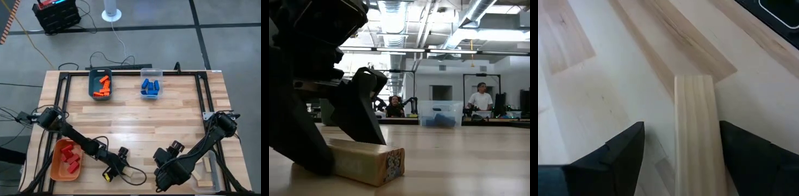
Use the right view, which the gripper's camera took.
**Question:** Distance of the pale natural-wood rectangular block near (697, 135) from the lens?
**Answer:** Approximately 9 cm.

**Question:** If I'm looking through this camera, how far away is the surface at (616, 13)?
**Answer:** Approximately 17 cm.

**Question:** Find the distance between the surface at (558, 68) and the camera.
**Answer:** Approximately 14 cm.

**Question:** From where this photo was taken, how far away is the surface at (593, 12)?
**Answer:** Approximately 17 cm.

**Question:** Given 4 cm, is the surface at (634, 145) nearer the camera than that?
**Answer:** No.

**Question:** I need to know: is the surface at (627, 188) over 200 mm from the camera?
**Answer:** No.

